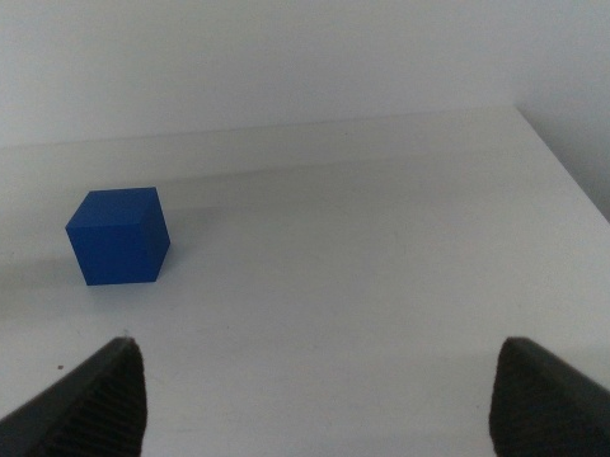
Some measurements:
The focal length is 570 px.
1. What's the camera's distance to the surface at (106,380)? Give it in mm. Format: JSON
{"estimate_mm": 96}
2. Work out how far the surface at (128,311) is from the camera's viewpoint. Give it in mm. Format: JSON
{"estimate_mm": 387}
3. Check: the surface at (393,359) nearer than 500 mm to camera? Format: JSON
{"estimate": true}
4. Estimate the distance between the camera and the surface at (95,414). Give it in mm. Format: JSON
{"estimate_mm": 92}
